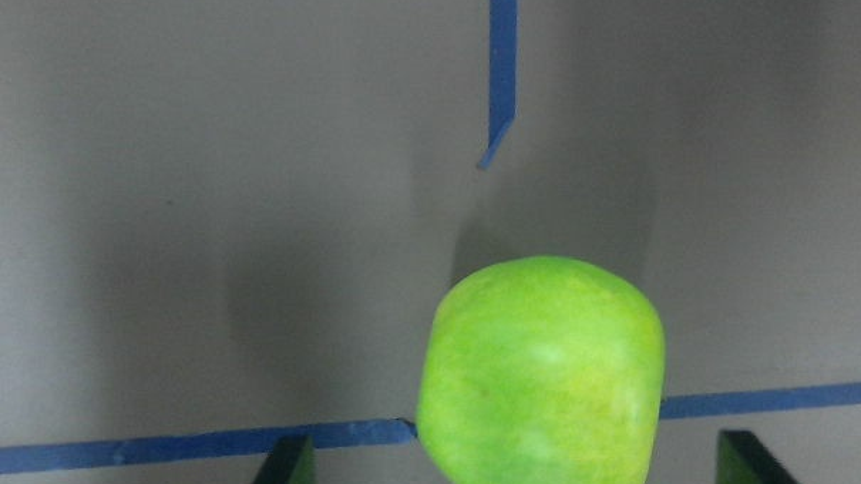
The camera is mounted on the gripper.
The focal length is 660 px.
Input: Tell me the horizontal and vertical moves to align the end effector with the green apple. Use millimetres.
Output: right by 9 mm, up by 1 mm
